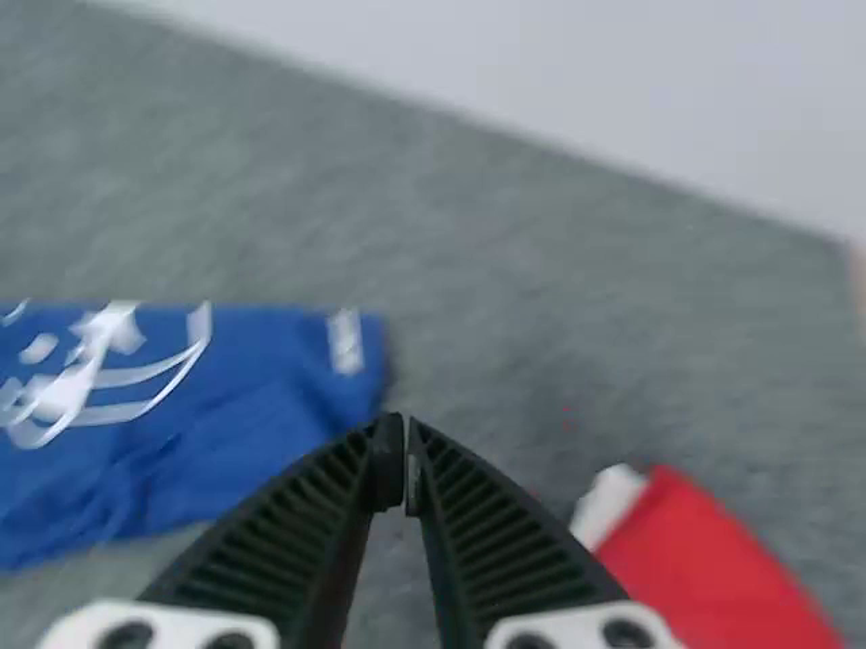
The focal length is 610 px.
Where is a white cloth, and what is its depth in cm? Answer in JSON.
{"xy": [609, 500], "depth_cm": 34.5}
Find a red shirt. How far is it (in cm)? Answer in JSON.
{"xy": [704, 567], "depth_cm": 31.8}
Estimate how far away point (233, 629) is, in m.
0.072
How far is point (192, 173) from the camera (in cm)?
40.7
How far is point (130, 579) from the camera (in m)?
0.308
